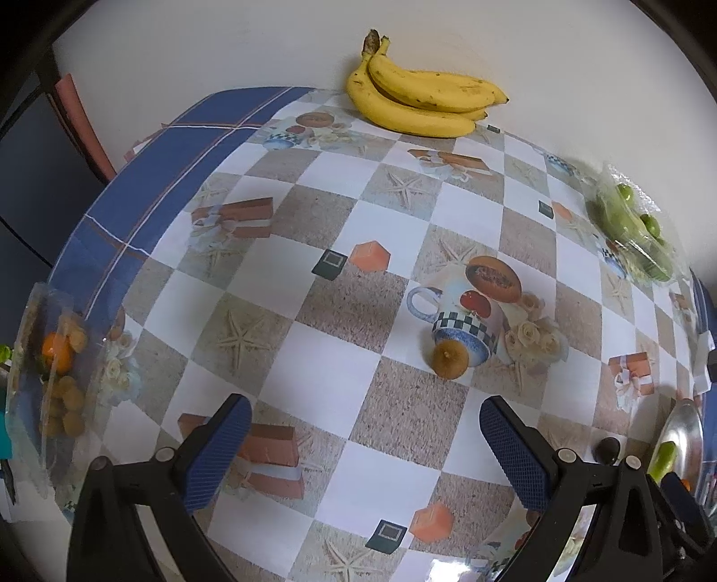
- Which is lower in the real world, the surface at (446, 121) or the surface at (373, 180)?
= surface at (373, 180)
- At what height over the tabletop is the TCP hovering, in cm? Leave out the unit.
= 4.7
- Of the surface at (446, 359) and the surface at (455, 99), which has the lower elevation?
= surface at (446, 359)
